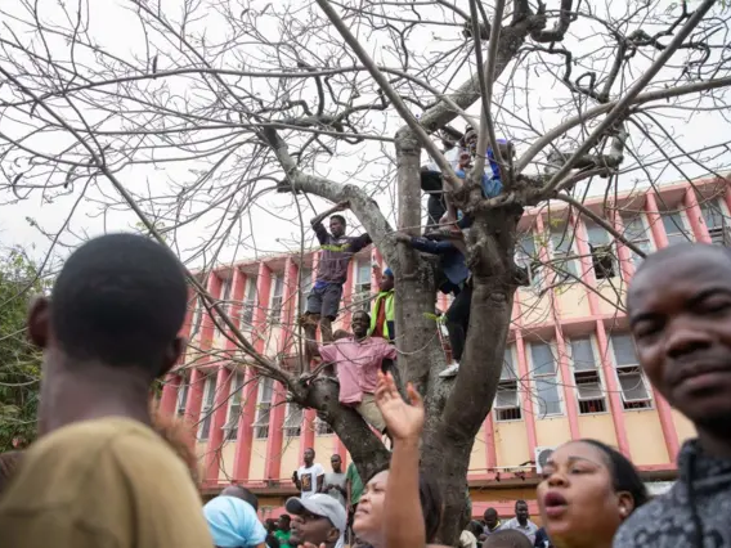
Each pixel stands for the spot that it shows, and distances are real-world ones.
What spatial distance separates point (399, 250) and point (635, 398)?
10501 mm

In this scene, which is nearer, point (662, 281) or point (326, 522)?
point (662, 281)

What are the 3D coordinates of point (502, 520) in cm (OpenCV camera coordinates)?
(301, 543, 1152)

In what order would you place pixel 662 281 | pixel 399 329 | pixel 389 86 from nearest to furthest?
pixel 662 281 < pixel 389 86 < pixel 399 329

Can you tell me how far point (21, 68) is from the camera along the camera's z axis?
3430 mm

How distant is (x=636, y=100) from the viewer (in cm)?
297

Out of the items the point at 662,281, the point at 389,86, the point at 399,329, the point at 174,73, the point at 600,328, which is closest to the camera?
the point at 662,281

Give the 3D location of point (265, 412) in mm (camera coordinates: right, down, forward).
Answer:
(-1005, 1393, 5197)

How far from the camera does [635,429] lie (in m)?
11.9

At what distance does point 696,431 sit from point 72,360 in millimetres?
1240

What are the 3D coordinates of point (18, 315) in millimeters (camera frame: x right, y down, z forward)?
(-5005, 604, 7353)

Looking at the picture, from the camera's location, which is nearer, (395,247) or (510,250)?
(510,250)

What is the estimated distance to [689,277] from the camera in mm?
1173

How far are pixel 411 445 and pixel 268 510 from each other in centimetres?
1318

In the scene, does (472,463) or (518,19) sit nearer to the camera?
(518,19)

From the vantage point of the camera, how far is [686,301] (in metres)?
1.15

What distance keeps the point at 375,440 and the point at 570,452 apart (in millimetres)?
1925

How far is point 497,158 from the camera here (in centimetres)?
281

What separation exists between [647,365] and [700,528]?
1.08 ft

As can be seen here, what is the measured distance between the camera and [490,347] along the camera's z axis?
3.14m

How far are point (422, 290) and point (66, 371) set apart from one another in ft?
11.2

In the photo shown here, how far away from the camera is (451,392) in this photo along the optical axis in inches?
130

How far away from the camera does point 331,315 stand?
226 inches
